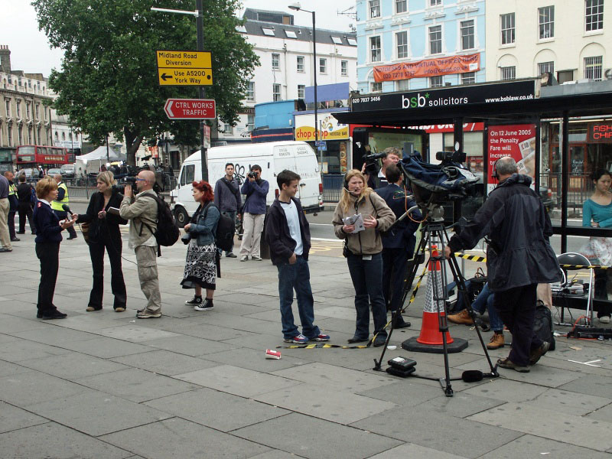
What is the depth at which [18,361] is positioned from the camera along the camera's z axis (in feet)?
21.3

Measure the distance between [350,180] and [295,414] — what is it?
2.79 meters

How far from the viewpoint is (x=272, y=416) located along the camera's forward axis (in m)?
4.84

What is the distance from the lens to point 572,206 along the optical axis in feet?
26.4

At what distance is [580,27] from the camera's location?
33.7m

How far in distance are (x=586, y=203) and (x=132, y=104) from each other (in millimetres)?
38421

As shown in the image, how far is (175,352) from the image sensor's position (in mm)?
6797

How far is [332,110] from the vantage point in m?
44.4

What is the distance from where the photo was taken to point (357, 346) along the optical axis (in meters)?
6.83

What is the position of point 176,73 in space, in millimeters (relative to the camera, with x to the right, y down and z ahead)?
(-2941, -3548, 15242)

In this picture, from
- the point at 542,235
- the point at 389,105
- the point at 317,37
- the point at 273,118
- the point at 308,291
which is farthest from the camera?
the point at 317,37

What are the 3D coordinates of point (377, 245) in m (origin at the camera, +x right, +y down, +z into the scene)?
(0.72, 0.16, 6.78)

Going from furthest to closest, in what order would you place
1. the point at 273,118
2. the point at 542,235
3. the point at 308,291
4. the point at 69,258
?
the point at 273,118, the point at 69,258, the point at 308,291, the point at 542,235

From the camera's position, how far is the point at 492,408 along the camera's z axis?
4922 mm

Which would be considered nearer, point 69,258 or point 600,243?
point 600,243

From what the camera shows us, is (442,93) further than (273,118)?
No

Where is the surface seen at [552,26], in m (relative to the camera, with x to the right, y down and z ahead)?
(12.81, -10.55, 34.91)

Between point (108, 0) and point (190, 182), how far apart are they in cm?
2622

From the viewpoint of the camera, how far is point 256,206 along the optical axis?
44.4 feet

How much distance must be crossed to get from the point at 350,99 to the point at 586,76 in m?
27.3

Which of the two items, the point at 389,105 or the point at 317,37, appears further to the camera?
the point at 317,37

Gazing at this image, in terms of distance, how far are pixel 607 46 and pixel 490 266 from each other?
3138 cm

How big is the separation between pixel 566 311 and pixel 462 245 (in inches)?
132
